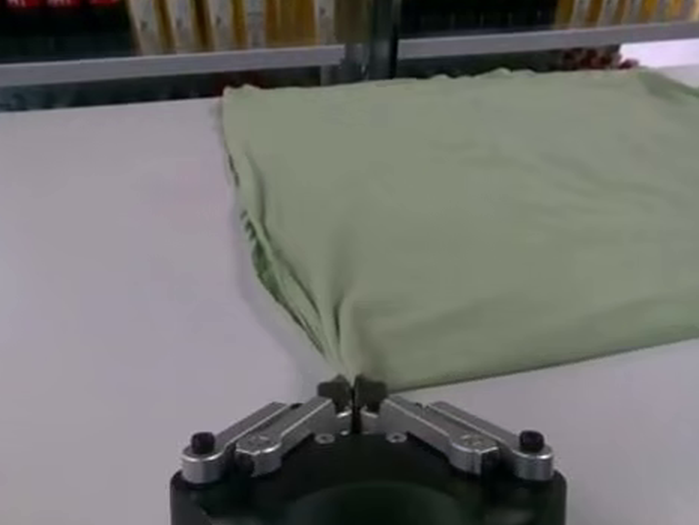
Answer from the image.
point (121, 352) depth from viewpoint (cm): 24.9
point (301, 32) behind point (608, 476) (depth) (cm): 83.4
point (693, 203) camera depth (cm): 39.2
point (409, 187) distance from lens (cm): 39.2
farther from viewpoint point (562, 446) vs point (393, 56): point (393, 56)
